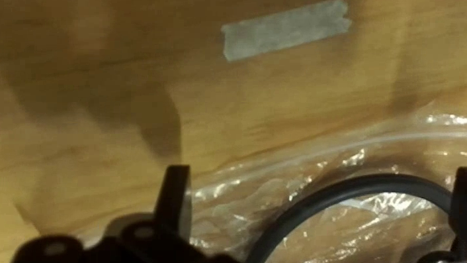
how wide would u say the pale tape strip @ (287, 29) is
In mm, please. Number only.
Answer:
12
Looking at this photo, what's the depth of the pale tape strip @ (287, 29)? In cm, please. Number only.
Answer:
14.8
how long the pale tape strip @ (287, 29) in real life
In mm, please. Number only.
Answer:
39
